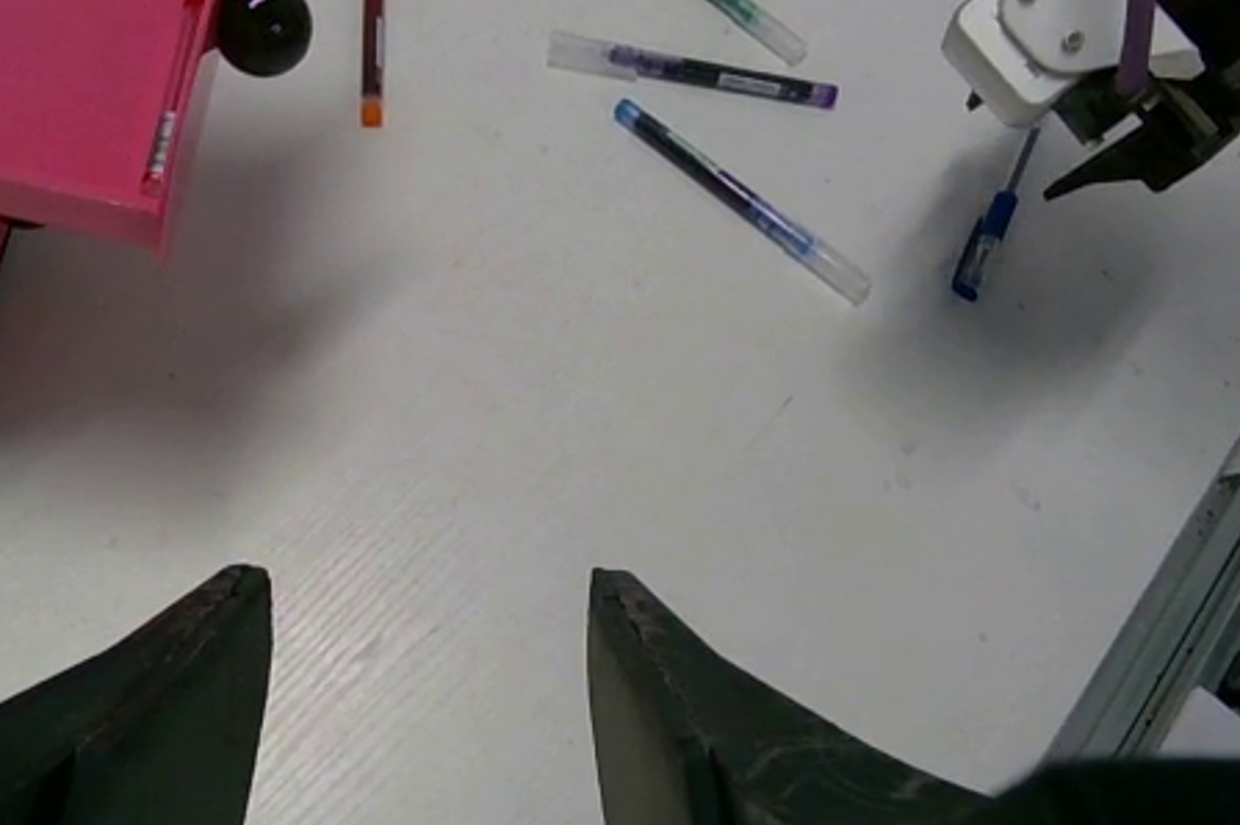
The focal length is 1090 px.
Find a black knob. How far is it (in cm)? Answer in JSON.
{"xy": [264, 23], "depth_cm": 32.1}
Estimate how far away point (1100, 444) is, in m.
0.46
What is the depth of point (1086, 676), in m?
0.42
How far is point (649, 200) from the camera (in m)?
0.49
